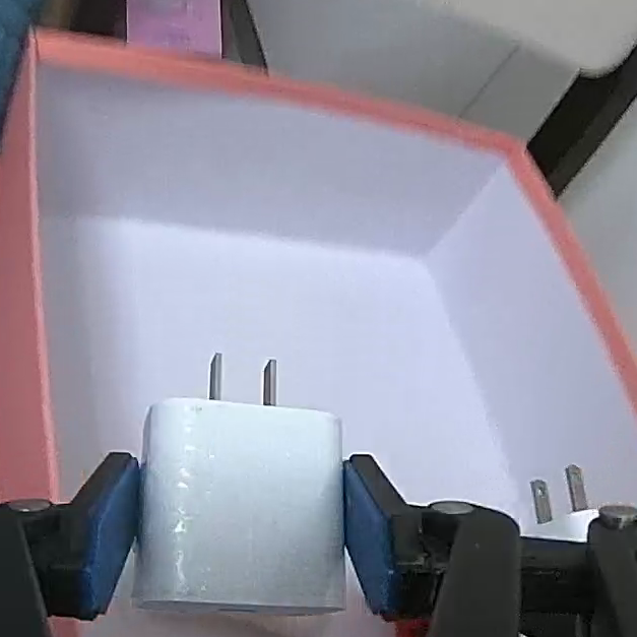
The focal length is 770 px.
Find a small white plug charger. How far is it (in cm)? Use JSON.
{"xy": [240, 484], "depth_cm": 13.8}
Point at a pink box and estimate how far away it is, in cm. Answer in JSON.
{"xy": [172, 208], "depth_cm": 44.2}
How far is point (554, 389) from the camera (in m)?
0.437
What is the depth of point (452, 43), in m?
0.702
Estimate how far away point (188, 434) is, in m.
0.141
